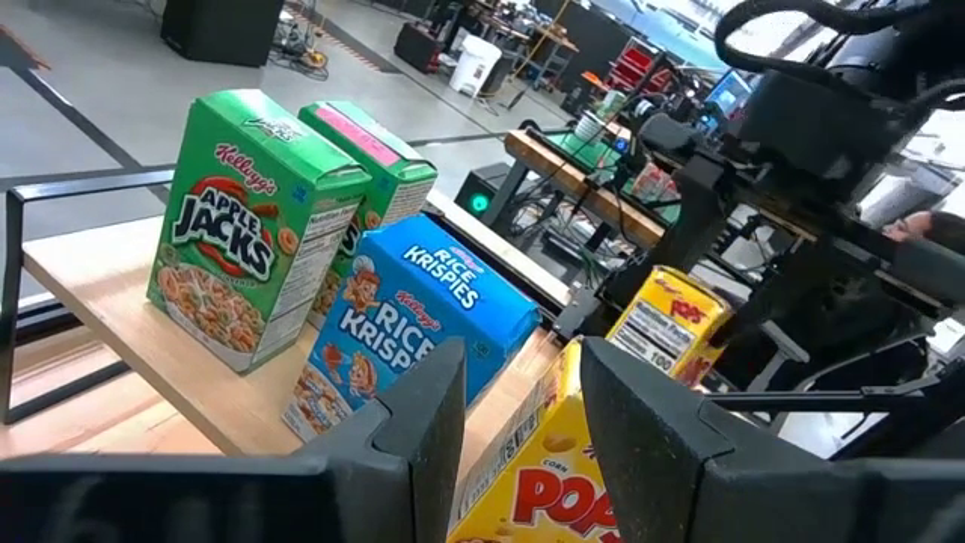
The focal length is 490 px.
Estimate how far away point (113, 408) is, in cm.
36.1
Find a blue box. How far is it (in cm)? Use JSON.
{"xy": [424, 294], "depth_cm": 19.0}
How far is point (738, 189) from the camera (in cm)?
29.2
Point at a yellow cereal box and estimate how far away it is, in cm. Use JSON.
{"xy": [671, 319], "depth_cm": 28.7}
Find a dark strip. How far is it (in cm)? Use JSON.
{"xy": [24, 74], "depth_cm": 209.2}
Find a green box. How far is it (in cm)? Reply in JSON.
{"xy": [269, 187], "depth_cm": 21.5}
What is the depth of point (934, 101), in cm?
23.1
